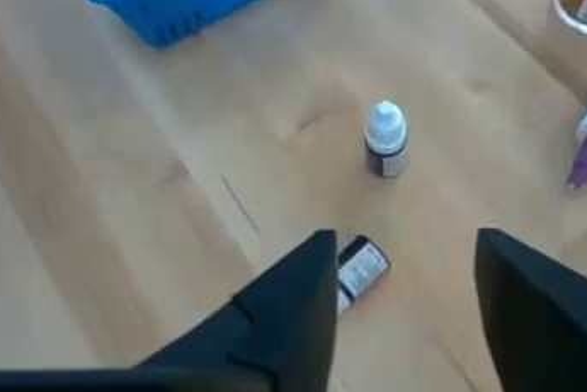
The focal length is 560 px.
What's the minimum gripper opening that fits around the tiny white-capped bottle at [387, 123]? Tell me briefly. 0.7in or so.
